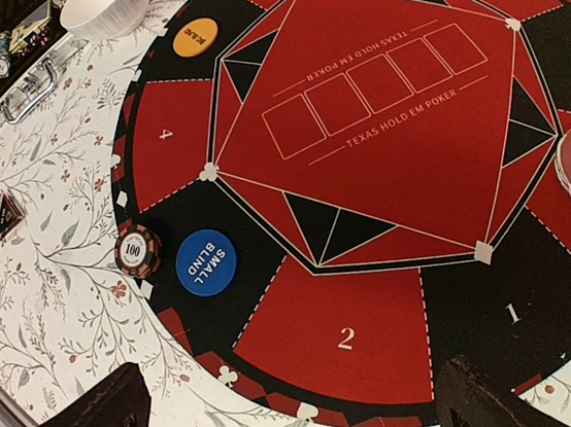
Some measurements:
jaw tips to the white bowl seen at (108, 16) forward along the tool axis = 28.4 cm.
jaw tips to the poker chip seen at (138, 245) forward along the tool axis = 15.0 cm.
jaw tips to the blue disc seen at (207, 253) forward along the tool axis = 14.6 cm.
the white bowl seen at (108, 16) sideways correction = Left 18.3 cm.
